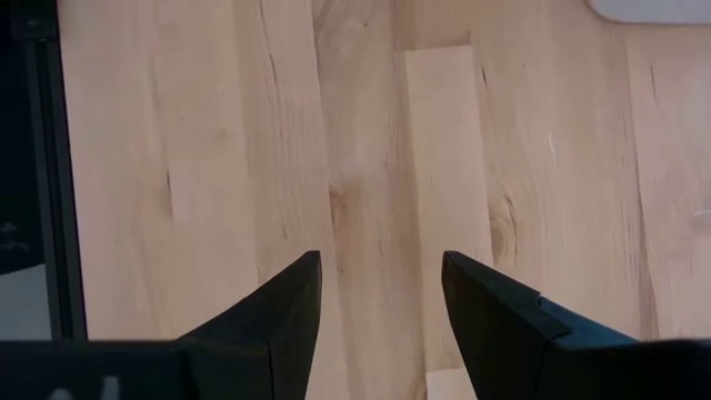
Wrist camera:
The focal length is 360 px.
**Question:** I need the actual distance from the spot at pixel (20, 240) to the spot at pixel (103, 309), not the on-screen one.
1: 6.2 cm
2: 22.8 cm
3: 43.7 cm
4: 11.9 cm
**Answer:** 1

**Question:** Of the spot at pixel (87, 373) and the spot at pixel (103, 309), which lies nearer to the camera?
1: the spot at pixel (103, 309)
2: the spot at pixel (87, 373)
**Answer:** 2

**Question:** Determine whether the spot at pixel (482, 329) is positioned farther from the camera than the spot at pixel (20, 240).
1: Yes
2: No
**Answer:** 2

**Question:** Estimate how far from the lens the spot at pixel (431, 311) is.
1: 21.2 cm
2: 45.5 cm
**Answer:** 1

